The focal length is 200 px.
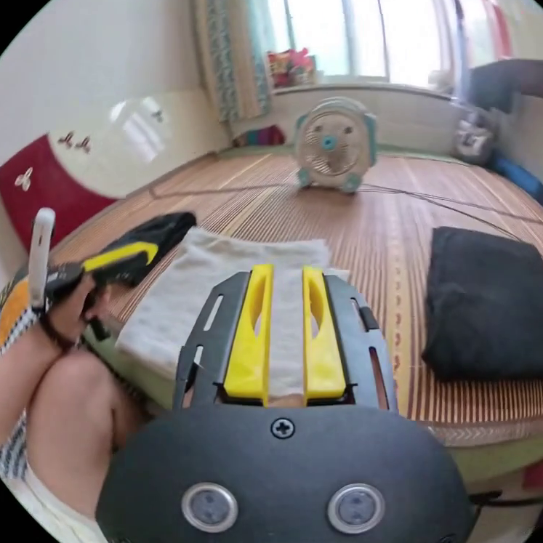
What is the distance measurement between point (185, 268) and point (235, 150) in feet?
5.746

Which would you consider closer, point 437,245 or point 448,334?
point 448,334

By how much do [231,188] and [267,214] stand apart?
431 millimetres

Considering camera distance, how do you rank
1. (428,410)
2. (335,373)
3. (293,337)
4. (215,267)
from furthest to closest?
(215,267)
(293,337)
(428,410)
(335,373)

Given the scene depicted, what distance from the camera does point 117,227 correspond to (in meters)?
0.988

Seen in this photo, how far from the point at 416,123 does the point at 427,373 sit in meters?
1.933

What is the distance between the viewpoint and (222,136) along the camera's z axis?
181.4 centimetres

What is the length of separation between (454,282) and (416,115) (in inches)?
69.91

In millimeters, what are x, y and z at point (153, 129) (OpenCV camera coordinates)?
(-889, -1028, 1154)

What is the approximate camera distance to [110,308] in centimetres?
51.6

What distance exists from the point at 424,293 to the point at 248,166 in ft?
4.285

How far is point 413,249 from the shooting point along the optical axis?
1.401 feet

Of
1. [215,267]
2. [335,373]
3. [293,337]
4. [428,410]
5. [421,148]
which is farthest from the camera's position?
[421,148]

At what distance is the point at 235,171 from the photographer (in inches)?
49.83

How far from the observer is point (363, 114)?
55.4cm

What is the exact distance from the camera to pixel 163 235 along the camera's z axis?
61.7cm

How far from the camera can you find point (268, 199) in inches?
30.41

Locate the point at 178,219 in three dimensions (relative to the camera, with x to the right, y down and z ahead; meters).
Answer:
(-0.317, -0.173, 0.643)

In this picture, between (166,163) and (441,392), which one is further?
(166,163)

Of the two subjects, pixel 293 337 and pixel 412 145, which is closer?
pixel 293 337

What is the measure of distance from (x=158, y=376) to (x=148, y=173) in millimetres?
1378

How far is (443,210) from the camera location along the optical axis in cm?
52.4

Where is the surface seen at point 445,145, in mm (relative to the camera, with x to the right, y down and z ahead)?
(1435, -1078, 1108)
